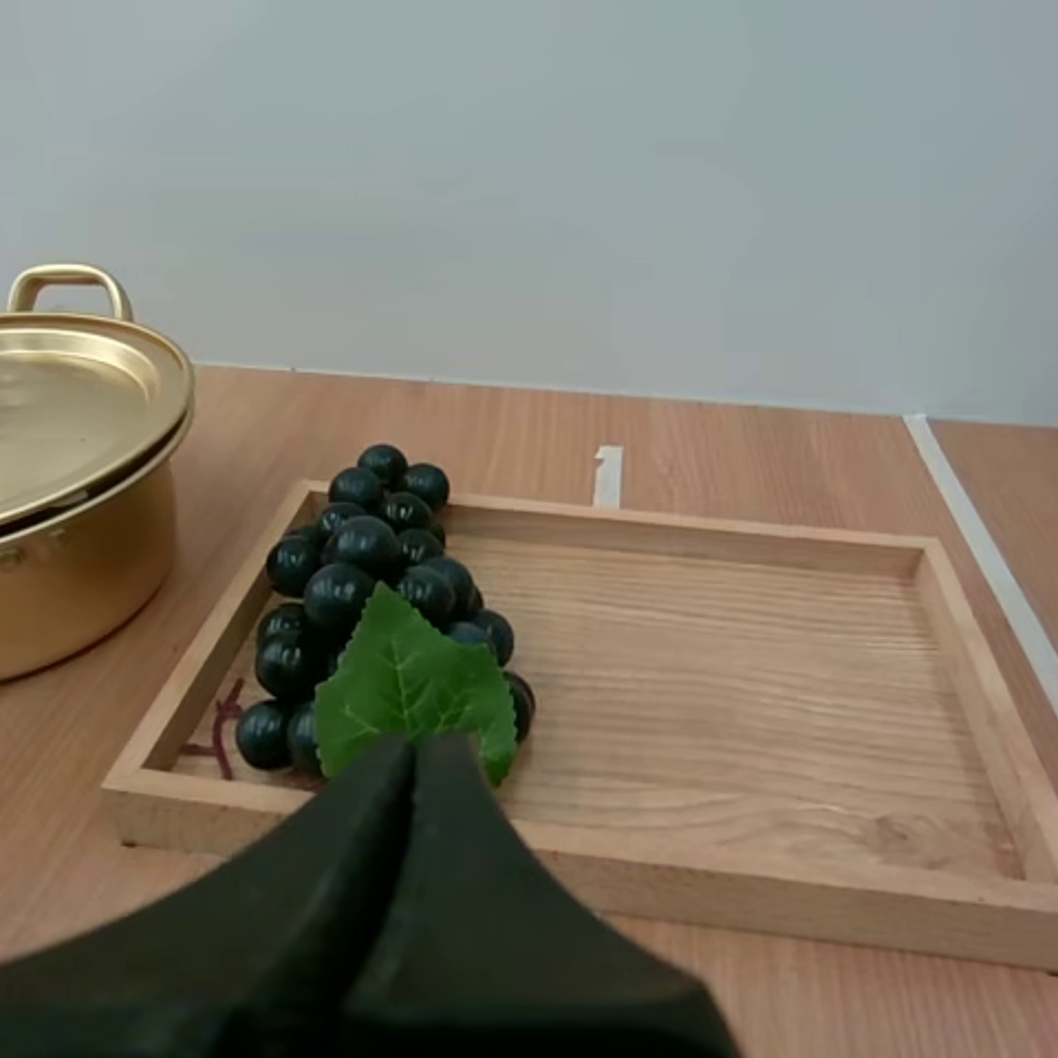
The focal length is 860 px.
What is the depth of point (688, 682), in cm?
29.1
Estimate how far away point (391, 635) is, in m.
0.225
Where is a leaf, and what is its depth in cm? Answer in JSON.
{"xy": [413, 682], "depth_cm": 22.4}
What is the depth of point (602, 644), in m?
0.305
